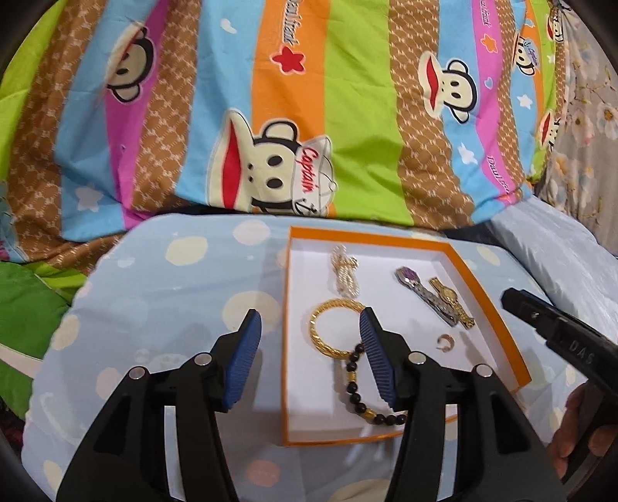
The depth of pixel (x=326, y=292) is 22 centimetres.
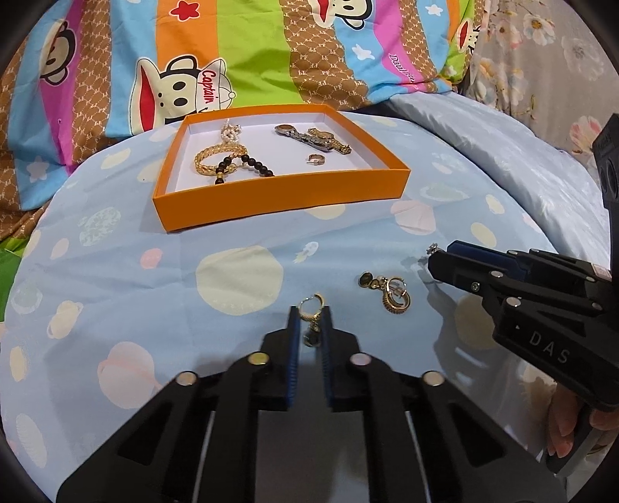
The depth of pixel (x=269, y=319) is 12 centimetres.
